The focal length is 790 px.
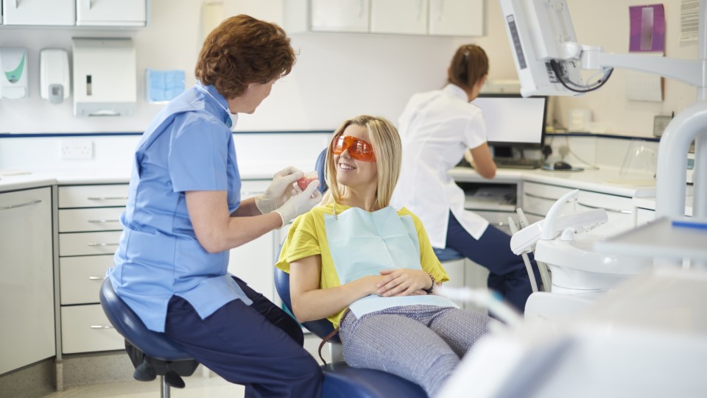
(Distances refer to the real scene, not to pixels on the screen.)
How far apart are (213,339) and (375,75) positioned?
2.74m

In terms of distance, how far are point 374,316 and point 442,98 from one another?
1763 mm

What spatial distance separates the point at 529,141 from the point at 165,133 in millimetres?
2801

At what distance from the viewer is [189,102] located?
6.39 feet

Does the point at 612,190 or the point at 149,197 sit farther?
the point at 612,190

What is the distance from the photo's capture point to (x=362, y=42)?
4.34 metres

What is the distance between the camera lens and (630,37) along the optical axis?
4070 millimetres

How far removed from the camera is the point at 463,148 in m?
3.50

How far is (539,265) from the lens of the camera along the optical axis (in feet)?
7.09

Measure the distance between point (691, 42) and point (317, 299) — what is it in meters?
2.59

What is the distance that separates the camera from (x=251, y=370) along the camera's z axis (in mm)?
1880

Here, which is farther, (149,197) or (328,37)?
(328,37)

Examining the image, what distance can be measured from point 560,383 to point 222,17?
141 inches

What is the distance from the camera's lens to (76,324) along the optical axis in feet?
10.8

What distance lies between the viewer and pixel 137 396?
3.21 metres

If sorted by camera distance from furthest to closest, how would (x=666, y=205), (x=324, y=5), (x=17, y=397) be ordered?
(x=324, y=5) → (x=17, y=397) → (x=666, y=205)

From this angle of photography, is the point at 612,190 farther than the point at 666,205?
Yes

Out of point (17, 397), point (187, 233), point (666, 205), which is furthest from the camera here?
point (17, 397)

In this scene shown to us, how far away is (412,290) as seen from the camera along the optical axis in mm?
2033

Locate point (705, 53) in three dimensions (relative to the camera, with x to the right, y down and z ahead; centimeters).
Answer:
(78, -32, 175)

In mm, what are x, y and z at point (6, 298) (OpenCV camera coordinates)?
(-1344, 385, 3055)

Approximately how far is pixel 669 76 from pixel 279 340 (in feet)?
3.57

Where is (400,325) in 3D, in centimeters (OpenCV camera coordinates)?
(11, 30, 186)
